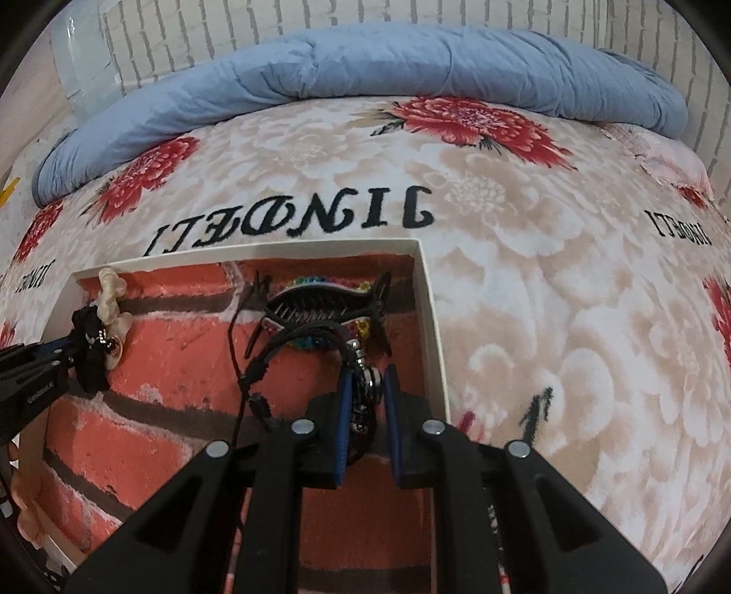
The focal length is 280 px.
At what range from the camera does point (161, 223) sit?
0.236 metres

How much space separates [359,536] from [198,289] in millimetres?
183

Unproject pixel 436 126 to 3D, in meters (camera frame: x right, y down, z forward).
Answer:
(0.092, -0.230, 0.314)

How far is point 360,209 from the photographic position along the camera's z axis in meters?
0.216

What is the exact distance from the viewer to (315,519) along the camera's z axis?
100mm

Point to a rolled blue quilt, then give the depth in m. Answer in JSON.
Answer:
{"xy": [365, 73], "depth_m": 0.370}

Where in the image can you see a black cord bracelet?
[268,353]

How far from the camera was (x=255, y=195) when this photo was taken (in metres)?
0.238

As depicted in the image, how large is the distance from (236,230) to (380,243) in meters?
0.131

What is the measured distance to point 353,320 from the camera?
5.16 inches

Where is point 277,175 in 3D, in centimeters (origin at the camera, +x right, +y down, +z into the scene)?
(-9.0, -12.6, 25.4)

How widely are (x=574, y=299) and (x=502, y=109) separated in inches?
16.52

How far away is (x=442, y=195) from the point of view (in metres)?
0.223

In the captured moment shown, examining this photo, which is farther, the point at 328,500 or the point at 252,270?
the point at 252,270

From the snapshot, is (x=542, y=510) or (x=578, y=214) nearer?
(x=542, y=510)

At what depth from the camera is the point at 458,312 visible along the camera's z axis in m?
0.163

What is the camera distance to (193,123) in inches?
15.71

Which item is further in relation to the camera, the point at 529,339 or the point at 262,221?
the point at 262,221

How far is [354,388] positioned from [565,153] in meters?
0.419
